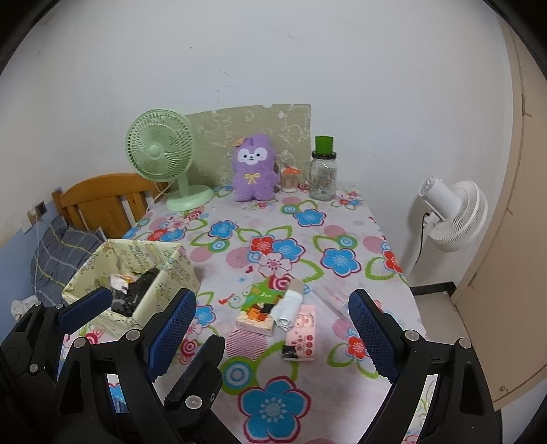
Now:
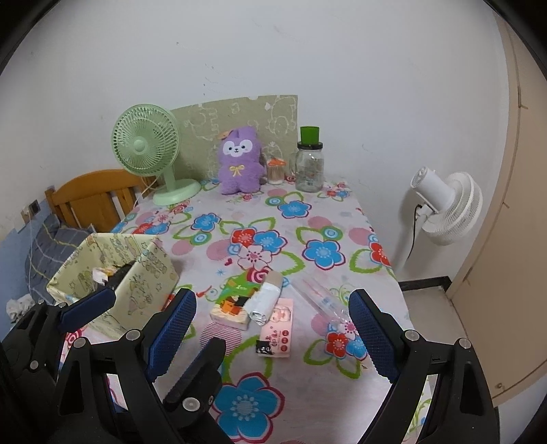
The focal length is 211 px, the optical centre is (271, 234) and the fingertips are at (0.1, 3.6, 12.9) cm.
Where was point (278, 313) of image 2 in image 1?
[302, 318]
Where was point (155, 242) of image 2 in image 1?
[179, 250]
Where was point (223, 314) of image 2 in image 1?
[249, 321]
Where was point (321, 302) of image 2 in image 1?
[342, 308]
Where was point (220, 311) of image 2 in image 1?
[246, 318]
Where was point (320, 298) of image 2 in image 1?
[341, 304]
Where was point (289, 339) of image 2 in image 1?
[313, 343]
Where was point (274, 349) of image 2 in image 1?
[300, 353]
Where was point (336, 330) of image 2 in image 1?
[355, 334]
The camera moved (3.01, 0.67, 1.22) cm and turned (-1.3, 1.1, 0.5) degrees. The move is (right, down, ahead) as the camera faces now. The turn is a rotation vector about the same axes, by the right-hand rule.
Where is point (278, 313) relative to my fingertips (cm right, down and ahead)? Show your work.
In image 1: (302, 318)
Lens distortion: too large to triangulate
Estimated depth ~ 27.7 cm
Right of the camera ~ 1.0 cm
Down from the camera ~ 10.9 cm
Offset = (right, down, depth) - fingertips = (1.0, 10.9, 27.7) - (0.1, 3.6, 12.9) = (0.9, 7.3, 14.8) cm
Between the fingers? no
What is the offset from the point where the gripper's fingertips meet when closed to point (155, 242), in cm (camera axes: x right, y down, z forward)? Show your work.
In image 1: (179, 250)
Lens distortion: too large to triangulate
Estimated depth ~ 28.1 cm
Right of the camera ~ -17.4 cm
Down from the camera ~ 1.3 cm
Offset = (right, down, depth) - fingertips = (-17.4, 1.3, 28.1) - (0.1, 3.6, 12.9) = (-17.5, -2.3, 15.2) cm
Between the fingers? no
